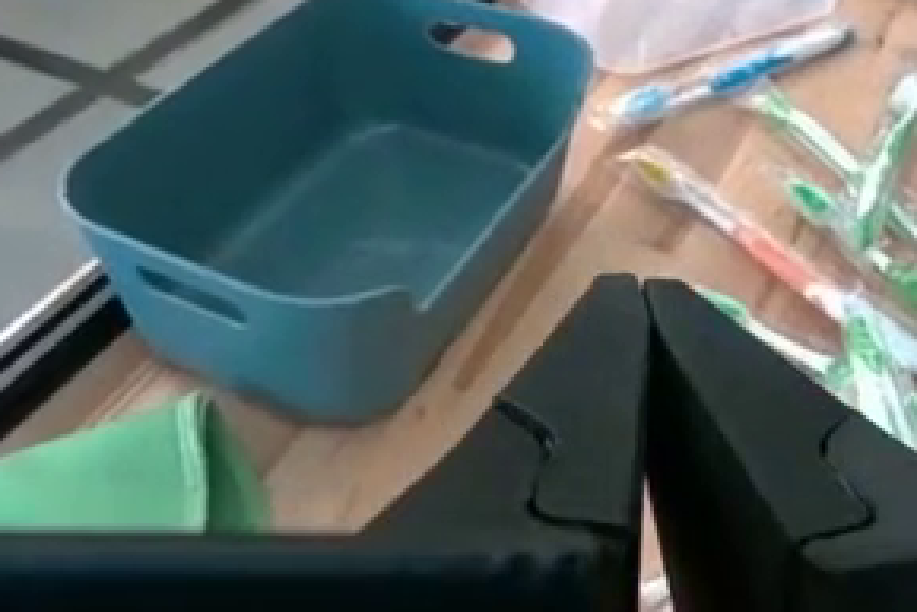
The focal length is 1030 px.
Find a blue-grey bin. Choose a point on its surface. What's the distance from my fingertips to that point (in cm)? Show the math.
Where the fingertips would meet: at (644, 343), depth ≈ 11.0 cm
Blue-grey bin: at (306, 207), depth ≈ 48.3 cm
Ahead = object depth − fingertip depth = 48.3 − 11.0 = 37.3 cm
Right of the fingertips ≈ -12.4 cm
Down from the fingertips ≈ 0.2 cm
Straight-line distance = √(ahead² + right² + down²) = √(37.3² + (-12.4)² + 0.2²) = 39.3 cm
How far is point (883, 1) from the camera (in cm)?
66.9
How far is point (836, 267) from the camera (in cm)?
45.6
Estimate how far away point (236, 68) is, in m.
0.448
